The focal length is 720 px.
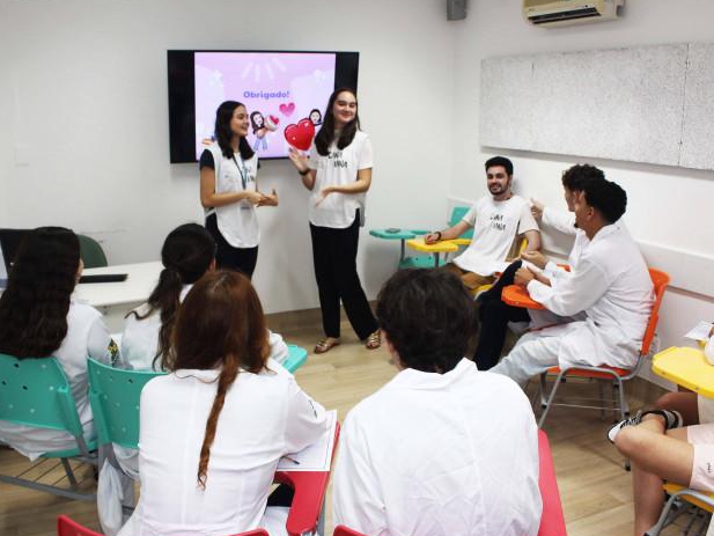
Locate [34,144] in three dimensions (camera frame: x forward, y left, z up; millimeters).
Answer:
(4325, 1907, 732)

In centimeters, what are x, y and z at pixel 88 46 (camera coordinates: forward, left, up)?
(435, 160, 132)

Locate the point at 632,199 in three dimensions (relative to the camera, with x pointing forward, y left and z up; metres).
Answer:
(3.97, -1.53, 0.38)

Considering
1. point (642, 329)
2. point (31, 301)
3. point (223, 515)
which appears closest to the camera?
point (223, 515)

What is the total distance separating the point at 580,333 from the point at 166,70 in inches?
117

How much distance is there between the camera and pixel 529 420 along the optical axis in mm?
1519

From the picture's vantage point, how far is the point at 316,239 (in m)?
4.75

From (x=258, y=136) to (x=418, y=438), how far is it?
12.0 feet

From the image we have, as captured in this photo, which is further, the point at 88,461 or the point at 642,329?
the point at 642,329

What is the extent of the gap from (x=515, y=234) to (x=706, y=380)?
2.33 meters

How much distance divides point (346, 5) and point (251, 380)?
386 cm

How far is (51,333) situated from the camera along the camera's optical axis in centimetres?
232

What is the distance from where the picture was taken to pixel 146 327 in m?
2.38

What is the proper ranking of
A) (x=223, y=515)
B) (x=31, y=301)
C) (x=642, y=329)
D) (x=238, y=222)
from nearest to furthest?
(x=223, y=515), (x=31, y=301), (x=642, y=329), (x=238, y=222)

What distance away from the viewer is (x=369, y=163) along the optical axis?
4.62m

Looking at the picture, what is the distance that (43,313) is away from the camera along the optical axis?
2.32 m

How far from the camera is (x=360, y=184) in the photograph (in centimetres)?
458

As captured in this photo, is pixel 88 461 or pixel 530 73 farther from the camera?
pixel 530 73

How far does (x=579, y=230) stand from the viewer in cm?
408

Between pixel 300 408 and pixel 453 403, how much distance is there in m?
0.52

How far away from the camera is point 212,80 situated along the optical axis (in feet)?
15.0

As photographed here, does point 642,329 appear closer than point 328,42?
Yes

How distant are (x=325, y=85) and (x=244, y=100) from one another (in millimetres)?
573
